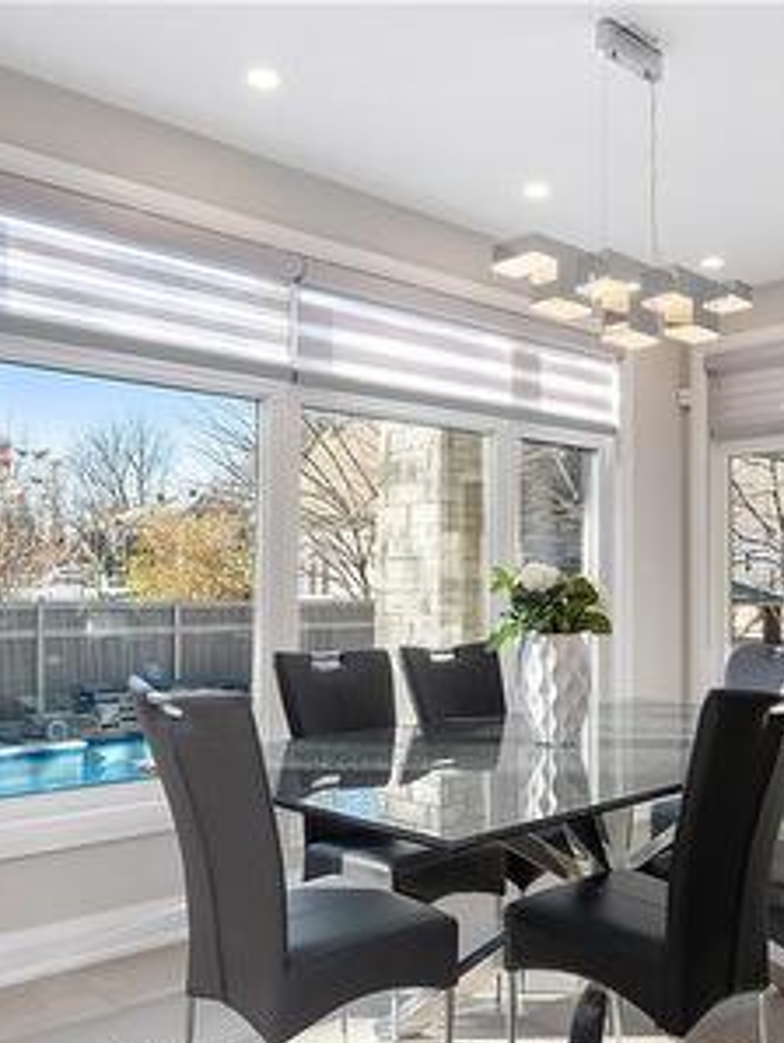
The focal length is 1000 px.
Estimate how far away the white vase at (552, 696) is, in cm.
301.2
